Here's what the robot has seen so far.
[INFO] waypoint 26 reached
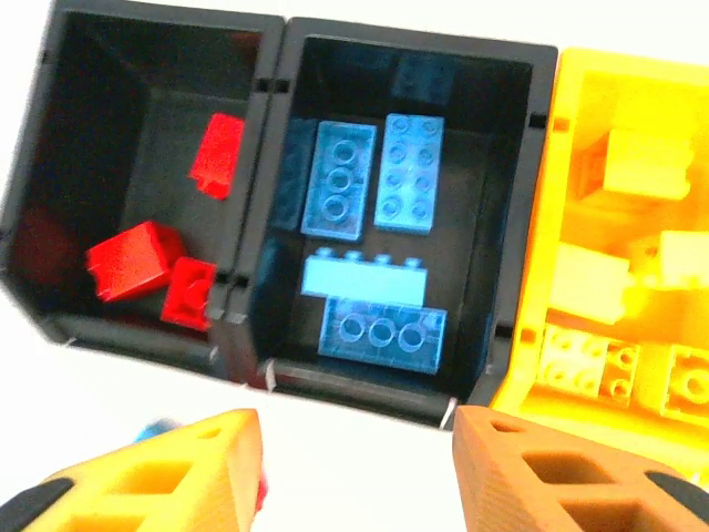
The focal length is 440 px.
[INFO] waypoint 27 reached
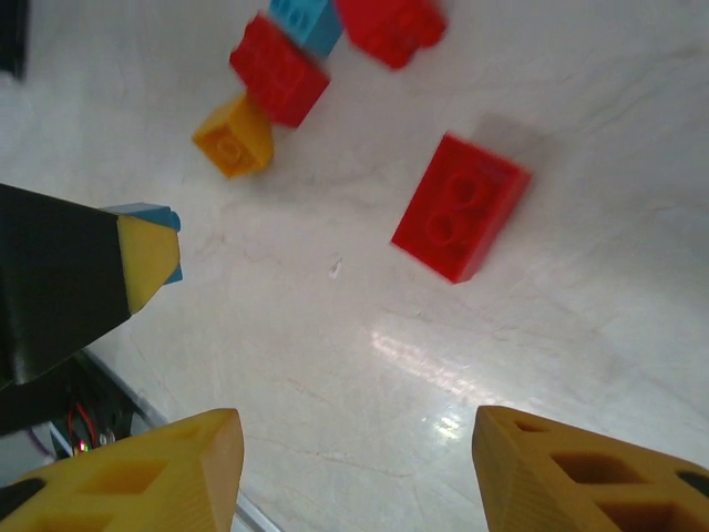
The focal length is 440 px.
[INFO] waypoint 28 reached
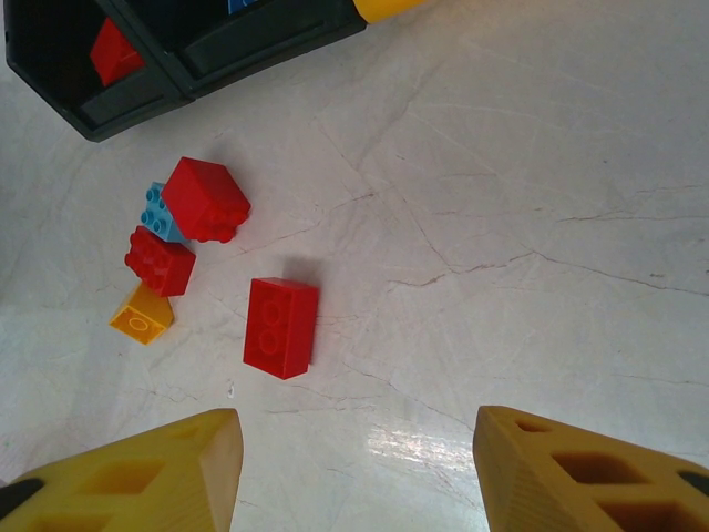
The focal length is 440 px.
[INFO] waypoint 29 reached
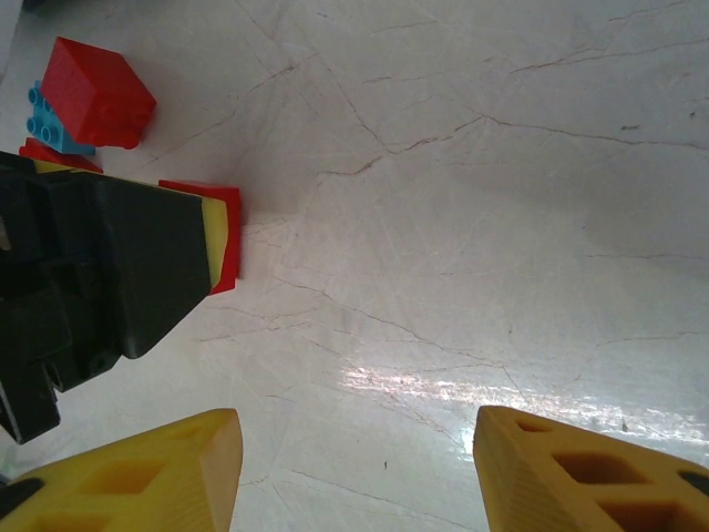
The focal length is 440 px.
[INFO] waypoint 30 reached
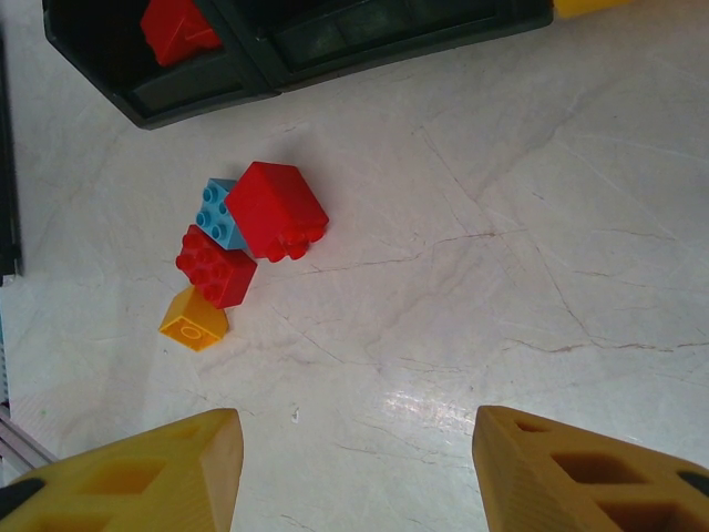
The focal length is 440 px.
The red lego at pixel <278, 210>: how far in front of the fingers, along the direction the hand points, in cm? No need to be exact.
~13 centimetres.
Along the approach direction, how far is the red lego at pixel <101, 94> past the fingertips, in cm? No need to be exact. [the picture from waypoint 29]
~14 centimetres.
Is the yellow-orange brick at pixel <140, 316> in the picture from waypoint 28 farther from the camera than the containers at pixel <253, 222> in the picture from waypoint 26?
Yes.
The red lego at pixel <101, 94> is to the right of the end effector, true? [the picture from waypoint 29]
No.
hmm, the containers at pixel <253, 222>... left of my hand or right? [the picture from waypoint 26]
Left.
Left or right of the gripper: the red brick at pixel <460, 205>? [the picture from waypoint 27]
Right.
